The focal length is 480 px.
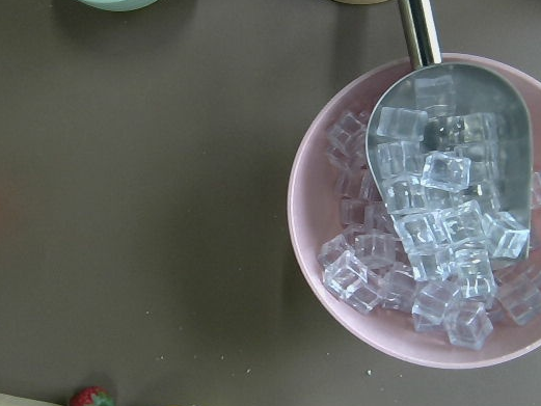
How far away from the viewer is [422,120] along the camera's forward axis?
31.9cm

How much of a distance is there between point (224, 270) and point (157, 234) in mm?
67

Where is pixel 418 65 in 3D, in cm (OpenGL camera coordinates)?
(9.2, 8.5, -29.7)

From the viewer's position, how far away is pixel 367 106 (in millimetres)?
339

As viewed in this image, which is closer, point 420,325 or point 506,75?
point 506,75

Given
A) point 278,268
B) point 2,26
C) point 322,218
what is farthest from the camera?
point 2,26

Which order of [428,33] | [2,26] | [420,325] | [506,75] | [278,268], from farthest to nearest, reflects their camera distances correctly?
[2,26] > [278,268] > [420,325] > [506,75] > [428,33]

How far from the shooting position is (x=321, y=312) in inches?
15.77

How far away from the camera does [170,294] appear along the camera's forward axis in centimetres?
41.0

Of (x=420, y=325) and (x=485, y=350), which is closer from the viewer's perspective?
(x=485, y=350)

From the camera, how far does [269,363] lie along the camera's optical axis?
40.1 centimetres

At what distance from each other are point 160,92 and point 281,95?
0.355 ft

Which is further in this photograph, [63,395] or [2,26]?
[2,26]

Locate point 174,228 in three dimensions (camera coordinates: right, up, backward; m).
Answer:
(-0.083, -0.022, -0.414)

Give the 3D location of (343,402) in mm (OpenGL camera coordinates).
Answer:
(59, -162, -394)

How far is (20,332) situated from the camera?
1.367 ft

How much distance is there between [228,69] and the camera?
0.421 metres

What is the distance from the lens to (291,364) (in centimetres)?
39.9

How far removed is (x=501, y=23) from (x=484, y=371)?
28.8cm

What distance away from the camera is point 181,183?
1.367 ft

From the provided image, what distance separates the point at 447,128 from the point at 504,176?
0.047 meters

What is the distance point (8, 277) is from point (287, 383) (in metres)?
0.259

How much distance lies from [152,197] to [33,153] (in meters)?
0.117
